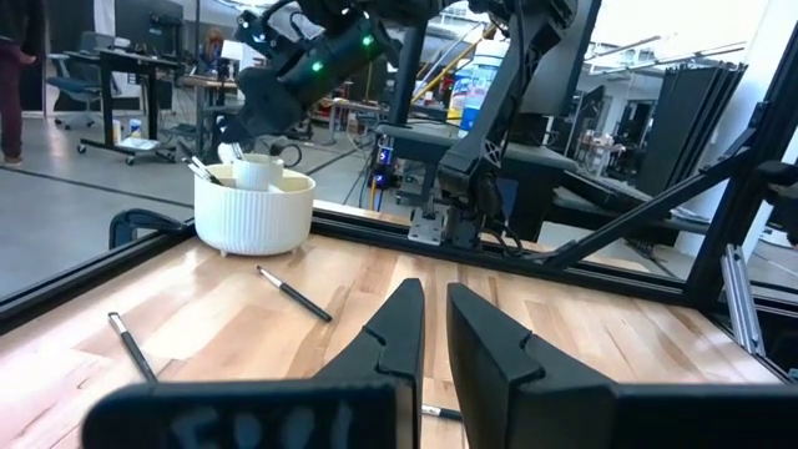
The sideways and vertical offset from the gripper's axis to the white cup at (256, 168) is 19.1 centimetres to the left and 4.5 centimetres down.
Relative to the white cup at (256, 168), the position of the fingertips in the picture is lower.
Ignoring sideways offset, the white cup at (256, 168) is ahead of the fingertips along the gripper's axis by 39.2 centimetres.
